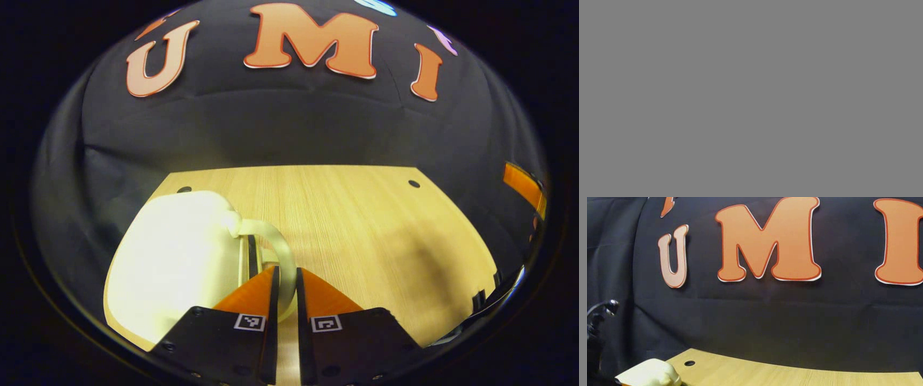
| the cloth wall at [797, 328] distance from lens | 22.3 inches |
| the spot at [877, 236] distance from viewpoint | 15.4 inches |
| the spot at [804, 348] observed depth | 22.7 inches |
